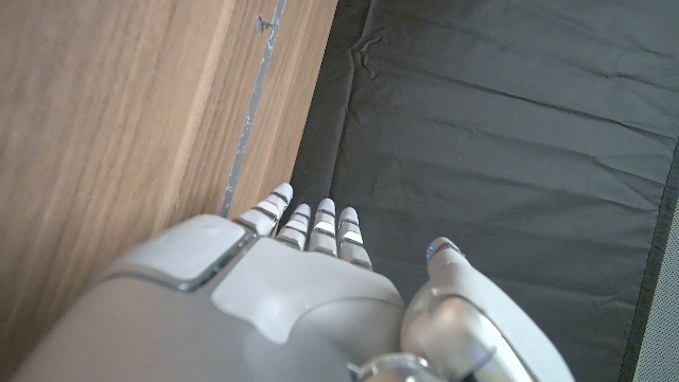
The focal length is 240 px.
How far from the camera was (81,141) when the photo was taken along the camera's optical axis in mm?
96

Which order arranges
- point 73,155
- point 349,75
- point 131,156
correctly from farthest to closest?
point 349,75 → point 131,156 → point 73,155

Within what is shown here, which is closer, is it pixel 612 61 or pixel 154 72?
pixel 154 72

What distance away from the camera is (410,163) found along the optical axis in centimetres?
50.6

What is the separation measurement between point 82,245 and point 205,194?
0.298ft

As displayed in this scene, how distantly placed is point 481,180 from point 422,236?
0.555 feet

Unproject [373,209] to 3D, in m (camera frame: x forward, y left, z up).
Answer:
(0.502, -0.065, -0.020)

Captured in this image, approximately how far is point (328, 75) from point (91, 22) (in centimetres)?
45.5

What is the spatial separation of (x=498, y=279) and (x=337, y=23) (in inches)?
24.24

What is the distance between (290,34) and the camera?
0.29 m

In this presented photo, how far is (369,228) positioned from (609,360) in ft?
1.96

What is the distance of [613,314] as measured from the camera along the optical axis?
523 mm

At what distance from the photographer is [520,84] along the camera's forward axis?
1.699 feet

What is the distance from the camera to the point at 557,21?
1.716 feet

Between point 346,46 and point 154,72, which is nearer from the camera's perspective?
point 154,72

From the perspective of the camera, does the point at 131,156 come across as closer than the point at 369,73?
Yes

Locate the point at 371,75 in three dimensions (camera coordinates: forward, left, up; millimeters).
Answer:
(506, -60, 245)

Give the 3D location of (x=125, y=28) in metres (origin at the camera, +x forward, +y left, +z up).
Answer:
(0.102, 0.094, 0.068)

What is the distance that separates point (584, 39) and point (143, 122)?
31.87 inches

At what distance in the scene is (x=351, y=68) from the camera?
50.4 cm

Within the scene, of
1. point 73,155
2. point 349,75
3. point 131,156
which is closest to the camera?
point 73,155

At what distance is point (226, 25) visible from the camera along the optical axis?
16.7 cm

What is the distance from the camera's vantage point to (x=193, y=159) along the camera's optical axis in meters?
0.17
